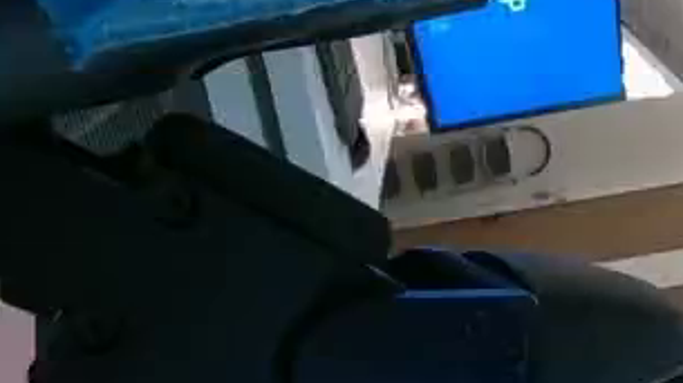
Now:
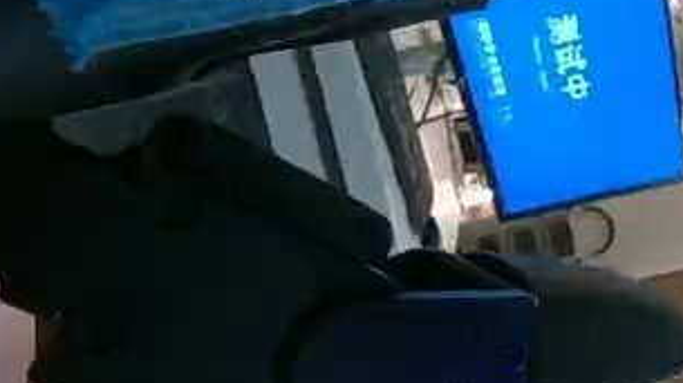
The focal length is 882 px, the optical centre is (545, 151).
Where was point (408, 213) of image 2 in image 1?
[336, 125]
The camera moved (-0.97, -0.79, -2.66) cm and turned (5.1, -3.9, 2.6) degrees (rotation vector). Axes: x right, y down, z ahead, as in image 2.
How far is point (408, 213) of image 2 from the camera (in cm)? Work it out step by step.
Same point in image 1: (336, 125)
Lens distortion: small
Corrected for the turn = (336, 125) rotated by (-5.1, 3.9, -2.6) degrees = (399, 211)
Disparity in x = 399 − 408 = -9 px, too small to triangulate
Depth by eye ≈ 134.4 cm
